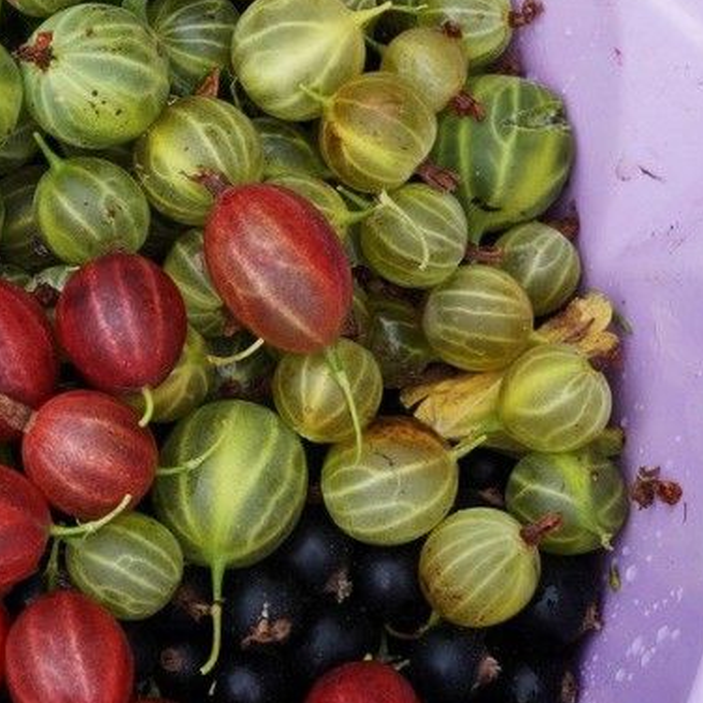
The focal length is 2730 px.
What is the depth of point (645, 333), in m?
0.41
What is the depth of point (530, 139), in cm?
41.3
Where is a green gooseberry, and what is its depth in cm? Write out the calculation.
Position in the image: (94, 75)
Edges: (34, 34), (154, 118)
Apparent span = √((154 - 34)² + (118 - 34)²) = 146 px
Actual span ≈ 2.1 cm
Depth = focal length · actual span / apparent span = 2730 · 2.1 / 146 = 39.3 cm
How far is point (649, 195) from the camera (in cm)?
40.7
